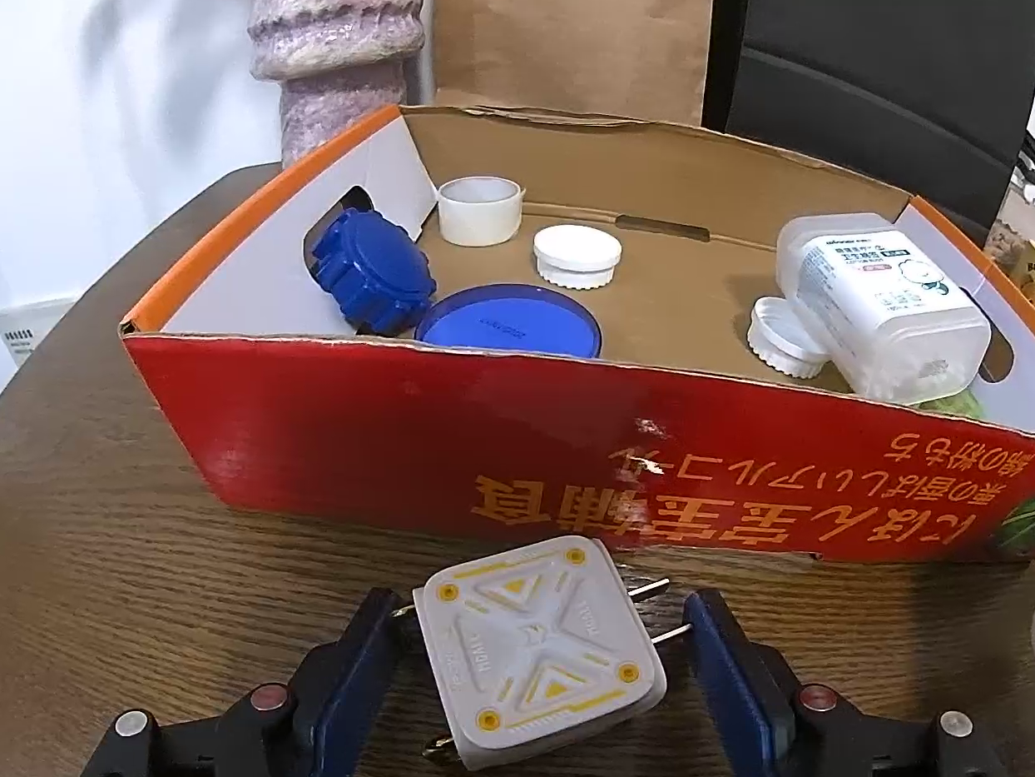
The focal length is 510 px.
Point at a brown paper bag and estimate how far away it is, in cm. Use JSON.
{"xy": [557, 21], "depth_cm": 25.4}
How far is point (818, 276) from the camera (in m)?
0.17
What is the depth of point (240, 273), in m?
0.13
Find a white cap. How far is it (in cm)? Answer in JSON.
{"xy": [779, 336], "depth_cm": 18.7}
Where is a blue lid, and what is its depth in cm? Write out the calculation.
Location: (502, 314)
Edges: (431, 310), (596, 324)
Apparent size = √((596 − 431)² + (324 − 310)²) = 166 px
Actual size ≈ 6.1 cm
Distance = focal length × actual size ÷ apparent size = 510 × 6.1 ÷ 166 = 18.7 cm
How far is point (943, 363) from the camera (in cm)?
14.5
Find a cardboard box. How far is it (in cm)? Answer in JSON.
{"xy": [677, 438], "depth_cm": 9.9}
